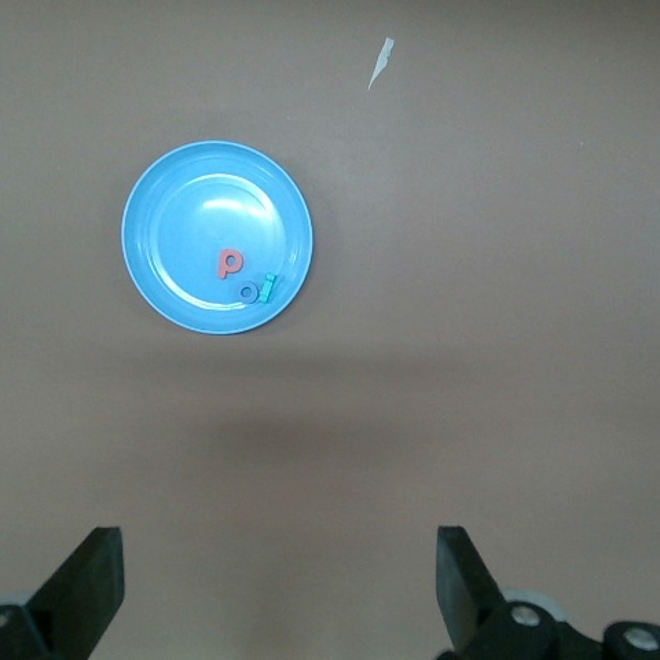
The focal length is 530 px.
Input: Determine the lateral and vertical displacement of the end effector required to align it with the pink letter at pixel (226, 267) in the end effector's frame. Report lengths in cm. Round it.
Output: It's 9cm to the left and 10cm up in the gripper's frame.
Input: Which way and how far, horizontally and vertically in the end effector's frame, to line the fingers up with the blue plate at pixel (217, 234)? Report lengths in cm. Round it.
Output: To line the gripper up with the blue plate at pixel (217, 234) in its own frame, it should move 9cm to the left and 13cm up.
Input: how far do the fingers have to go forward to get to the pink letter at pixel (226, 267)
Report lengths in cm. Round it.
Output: 42cm in the pointing direction.
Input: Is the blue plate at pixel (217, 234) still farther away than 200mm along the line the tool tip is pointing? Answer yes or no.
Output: yes
